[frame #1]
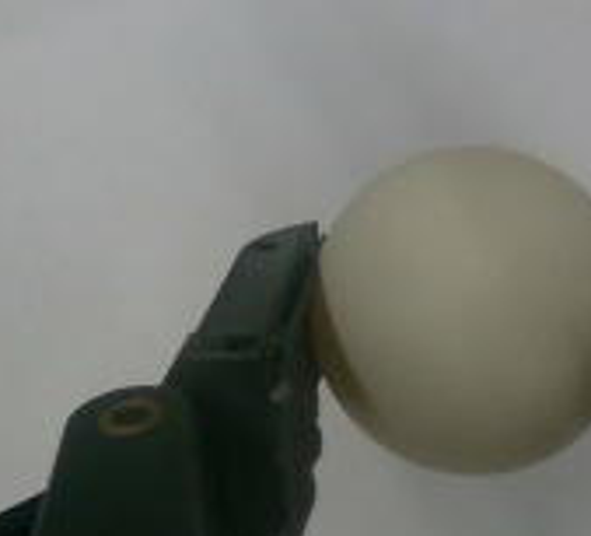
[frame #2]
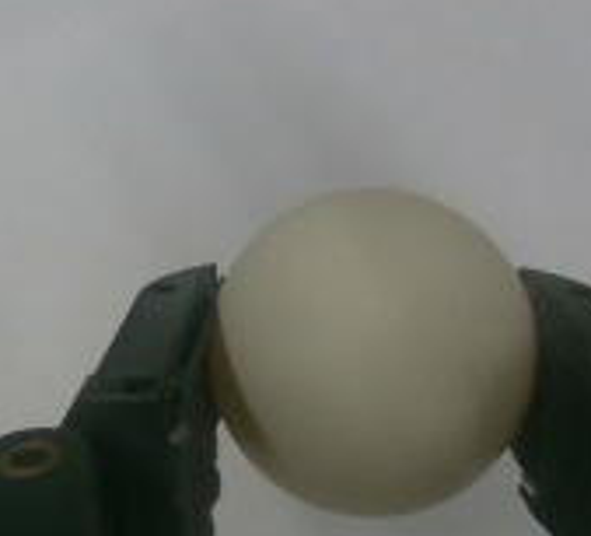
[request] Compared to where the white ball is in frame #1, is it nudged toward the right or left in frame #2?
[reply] left
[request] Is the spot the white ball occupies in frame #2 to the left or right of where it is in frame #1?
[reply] left
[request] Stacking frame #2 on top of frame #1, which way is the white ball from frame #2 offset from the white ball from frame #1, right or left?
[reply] left
